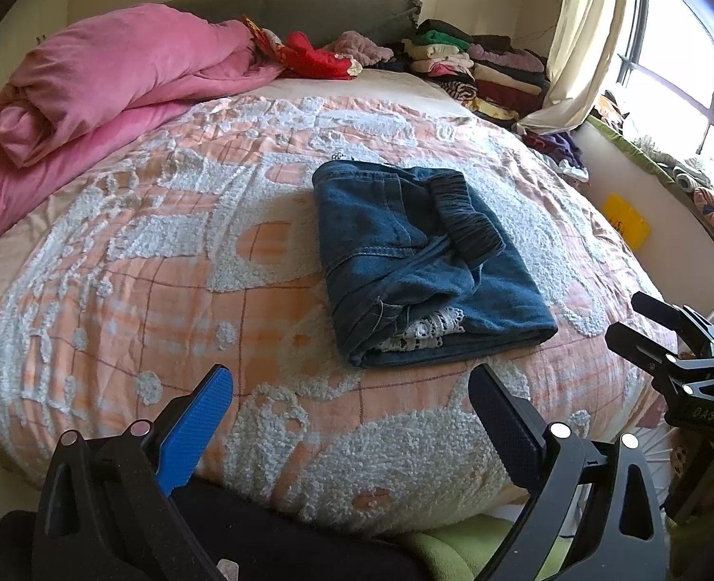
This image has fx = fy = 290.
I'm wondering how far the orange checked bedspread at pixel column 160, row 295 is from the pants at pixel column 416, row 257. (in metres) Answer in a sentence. That's roughly 0.190 m.
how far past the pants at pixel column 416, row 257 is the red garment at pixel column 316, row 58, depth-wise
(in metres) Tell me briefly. 0.611 m behind.
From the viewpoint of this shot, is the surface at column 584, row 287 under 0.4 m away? Yes.
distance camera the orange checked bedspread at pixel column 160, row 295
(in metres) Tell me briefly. Maybe 0.188 m.
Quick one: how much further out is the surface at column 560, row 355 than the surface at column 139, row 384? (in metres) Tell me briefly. Looks like 0.062 m.
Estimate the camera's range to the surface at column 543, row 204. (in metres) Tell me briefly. Maybe 0.394 m.
